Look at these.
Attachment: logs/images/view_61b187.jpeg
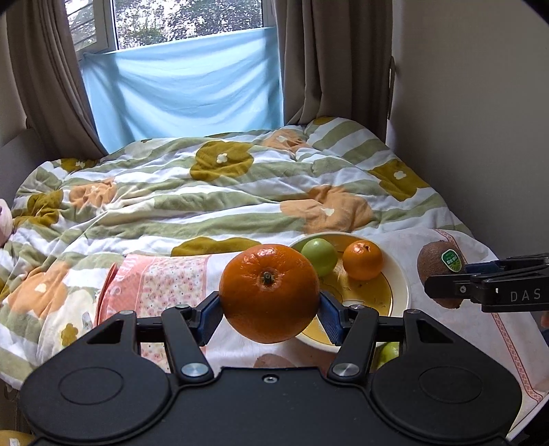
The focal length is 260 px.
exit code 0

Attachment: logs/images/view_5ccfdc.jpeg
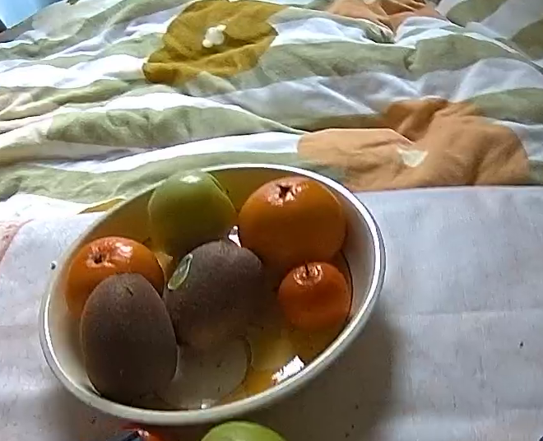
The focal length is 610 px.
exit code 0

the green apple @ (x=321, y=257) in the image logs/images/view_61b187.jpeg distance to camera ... 13.8 inches
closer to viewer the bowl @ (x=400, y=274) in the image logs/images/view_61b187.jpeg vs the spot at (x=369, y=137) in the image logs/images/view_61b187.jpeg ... the bowl @ (x=400, y=274) in the image logs/images/view_61b187.jpeg
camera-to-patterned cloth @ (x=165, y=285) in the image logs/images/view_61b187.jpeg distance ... 15.0 inches
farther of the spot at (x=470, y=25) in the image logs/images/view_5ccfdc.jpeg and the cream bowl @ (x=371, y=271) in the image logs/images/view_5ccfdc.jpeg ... the spot at (x=470, y=25) in the image logs/images/view_5ccfdc.jpeg
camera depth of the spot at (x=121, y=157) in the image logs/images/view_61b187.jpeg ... 45.5 inches
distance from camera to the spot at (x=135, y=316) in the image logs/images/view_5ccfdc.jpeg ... 11.8 inches
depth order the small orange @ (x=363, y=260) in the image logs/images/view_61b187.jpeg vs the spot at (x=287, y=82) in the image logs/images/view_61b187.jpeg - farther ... the spot at (x=287, y=82) in the image logs/images/view_61b187.jpeg
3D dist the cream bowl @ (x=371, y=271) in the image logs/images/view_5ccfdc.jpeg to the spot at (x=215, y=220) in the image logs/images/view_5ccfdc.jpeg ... 4.2 inches
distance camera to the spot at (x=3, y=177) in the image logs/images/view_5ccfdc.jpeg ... 36.9 inches
